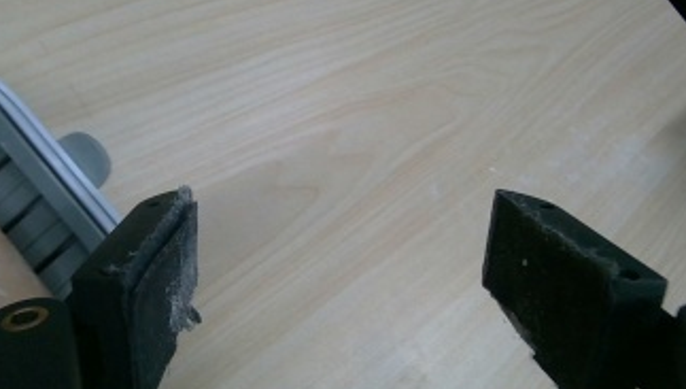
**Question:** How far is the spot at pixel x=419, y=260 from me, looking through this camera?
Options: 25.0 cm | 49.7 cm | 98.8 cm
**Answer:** 25.0 cm

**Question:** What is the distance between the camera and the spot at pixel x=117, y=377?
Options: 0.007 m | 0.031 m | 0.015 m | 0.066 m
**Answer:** 0.066 m

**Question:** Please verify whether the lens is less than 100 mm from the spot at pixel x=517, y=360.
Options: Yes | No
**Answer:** No

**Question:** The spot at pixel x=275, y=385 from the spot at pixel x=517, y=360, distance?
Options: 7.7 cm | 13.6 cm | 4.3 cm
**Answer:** 13.6 cm

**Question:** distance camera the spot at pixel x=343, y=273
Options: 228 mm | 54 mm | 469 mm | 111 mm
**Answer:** 228 mm

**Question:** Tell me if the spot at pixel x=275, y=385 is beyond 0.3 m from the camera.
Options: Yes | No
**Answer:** No

